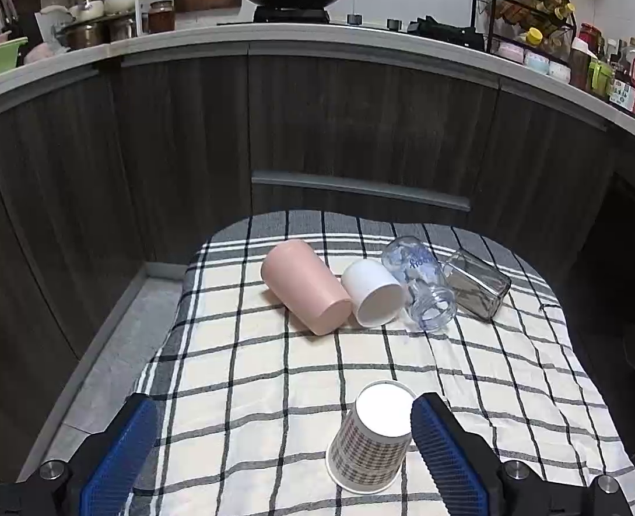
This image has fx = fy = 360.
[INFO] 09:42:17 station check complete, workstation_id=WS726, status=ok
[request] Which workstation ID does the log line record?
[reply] WS726
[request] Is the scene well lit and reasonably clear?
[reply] Yes, it is evenly lit and mostly clear, though fine details look a little soft.
[request] How far back from the lens is the black-and-white checked cloth at (288,372) (cm)? Return JSON.
[reply] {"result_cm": 36.5}
[request] How far is the pink cup at (306,287) to the black-and-white checked cloth at (288,372) (cm)? Return JSON.
[reply] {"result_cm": 9.5}
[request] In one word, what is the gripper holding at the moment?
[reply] Nothing
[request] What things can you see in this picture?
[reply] Several cups and clear containers on a checked cloth, a gripper, dark cabinets, and a counter with bottles and cookware.
[request] Please determine whether the white cup at (373,293) is closer to the camera than pixel (311,410). Return JSON.
[reply] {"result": false}
